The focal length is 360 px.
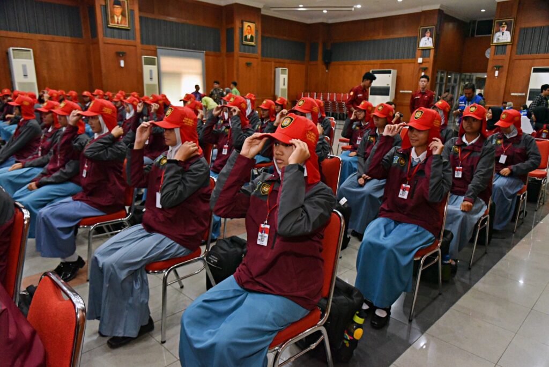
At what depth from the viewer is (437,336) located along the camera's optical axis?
95.2 inches

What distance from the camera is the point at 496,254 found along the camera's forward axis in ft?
12.2

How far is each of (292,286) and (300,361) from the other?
0.77 meters

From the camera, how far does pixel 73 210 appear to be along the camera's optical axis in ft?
9.72

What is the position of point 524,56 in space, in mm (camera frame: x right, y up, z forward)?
(7700, 3904, 11047)

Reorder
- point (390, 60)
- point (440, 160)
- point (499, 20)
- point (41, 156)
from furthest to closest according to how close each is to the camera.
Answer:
point (390, 60)
point (499, 20)
point (41, 156)
point (440, 160)

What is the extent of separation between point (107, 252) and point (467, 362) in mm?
2349

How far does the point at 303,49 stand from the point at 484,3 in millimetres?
7570

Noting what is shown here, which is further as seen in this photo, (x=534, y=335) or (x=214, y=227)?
(x=214, y=227)

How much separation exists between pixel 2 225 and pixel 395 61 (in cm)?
1513

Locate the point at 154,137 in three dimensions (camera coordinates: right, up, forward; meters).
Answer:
(-1.69, 0.64, 5.03)

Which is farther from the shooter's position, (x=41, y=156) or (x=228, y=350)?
(x=41, y=156)

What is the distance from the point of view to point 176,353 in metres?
2.23

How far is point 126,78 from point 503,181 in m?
10.8

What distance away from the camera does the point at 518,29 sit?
1105cm

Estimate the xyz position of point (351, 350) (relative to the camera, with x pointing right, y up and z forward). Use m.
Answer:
(0.46, -1.00, 2.15)

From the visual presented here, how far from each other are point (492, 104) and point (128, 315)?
13001 mm

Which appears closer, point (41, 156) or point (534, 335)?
point (534, 335)

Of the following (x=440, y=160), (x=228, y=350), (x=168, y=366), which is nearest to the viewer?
(x=228, y=350)

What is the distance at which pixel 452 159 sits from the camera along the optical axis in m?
3.61

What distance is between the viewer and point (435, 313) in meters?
2.68

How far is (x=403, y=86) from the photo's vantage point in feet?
46.9

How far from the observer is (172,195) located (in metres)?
2.30
